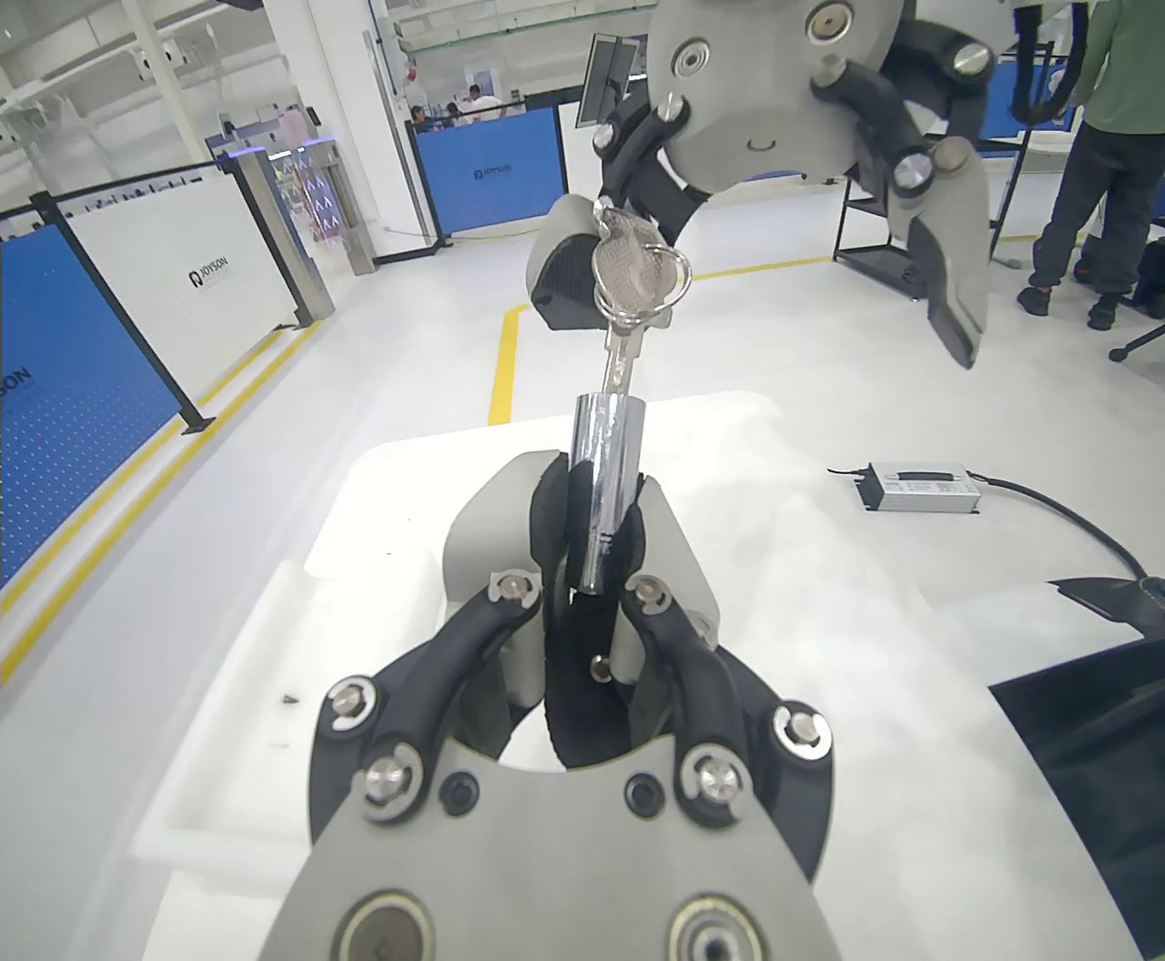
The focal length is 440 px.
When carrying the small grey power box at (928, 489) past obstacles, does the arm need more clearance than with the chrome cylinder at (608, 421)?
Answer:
yes
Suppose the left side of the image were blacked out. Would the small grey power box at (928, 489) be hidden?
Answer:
no
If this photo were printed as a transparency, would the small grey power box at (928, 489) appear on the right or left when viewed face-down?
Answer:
left
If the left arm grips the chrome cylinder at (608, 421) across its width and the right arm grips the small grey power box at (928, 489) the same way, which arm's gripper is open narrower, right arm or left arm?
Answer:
left arm
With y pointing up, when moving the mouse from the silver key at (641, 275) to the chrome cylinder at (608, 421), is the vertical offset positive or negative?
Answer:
negative
